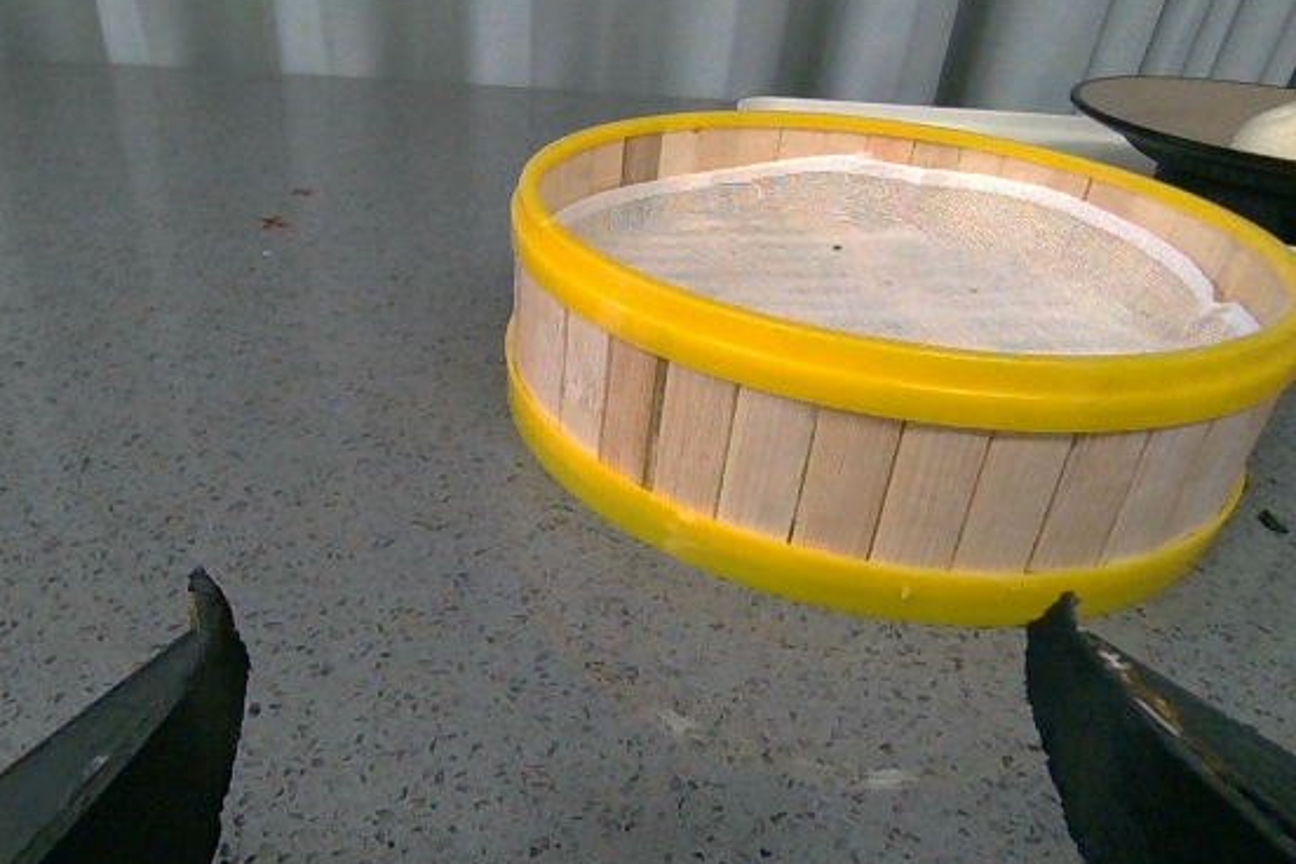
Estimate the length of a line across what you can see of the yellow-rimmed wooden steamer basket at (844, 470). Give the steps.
Real span ≈ 18.1 cm
Edges: (515, 315), (1261, 422)
Span in pixels = √((1261 - 515)² + (422 - 315)²) = 754 px
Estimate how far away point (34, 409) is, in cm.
27.9
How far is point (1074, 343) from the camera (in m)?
0.283
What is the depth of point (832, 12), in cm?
70.6
